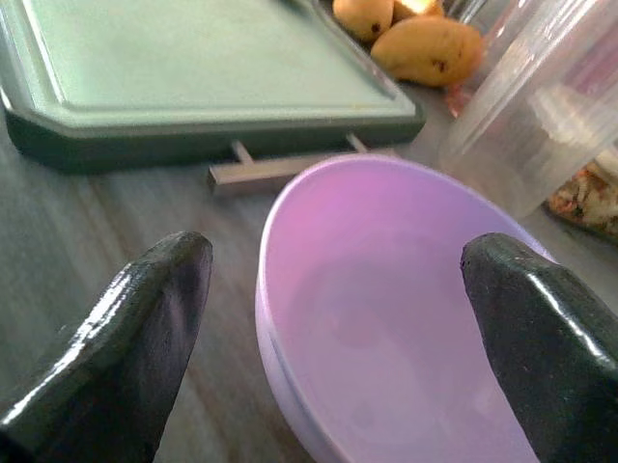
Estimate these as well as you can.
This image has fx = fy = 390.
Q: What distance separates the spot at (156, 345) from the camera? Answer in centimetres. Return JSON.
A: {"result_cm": 6.8}
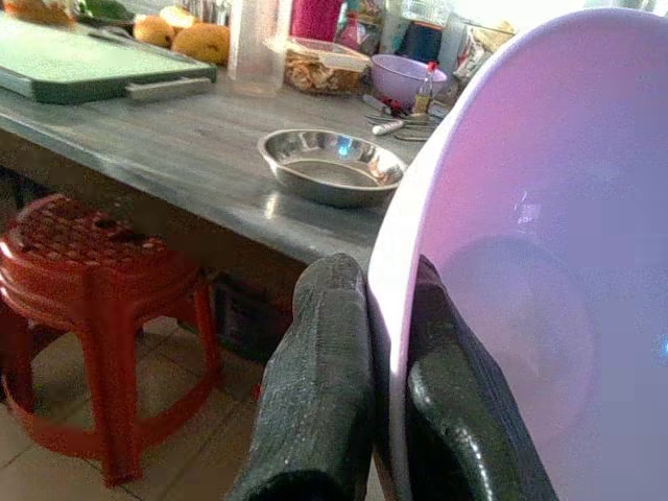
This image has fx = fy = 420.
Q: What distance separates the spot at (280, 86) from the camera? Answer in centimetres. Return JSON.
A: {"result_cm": 64.3}
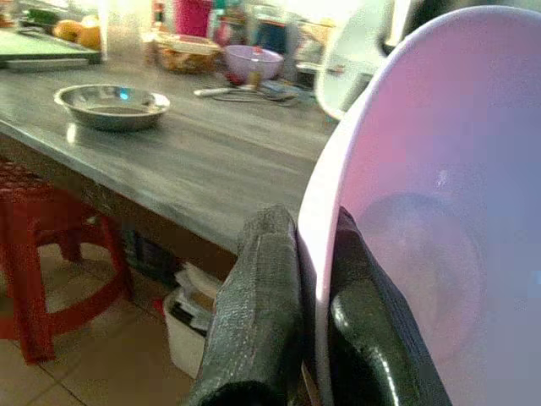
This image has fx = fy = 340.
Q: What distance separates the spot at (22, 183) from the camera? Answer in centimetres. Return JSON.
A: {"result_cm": 76.1}
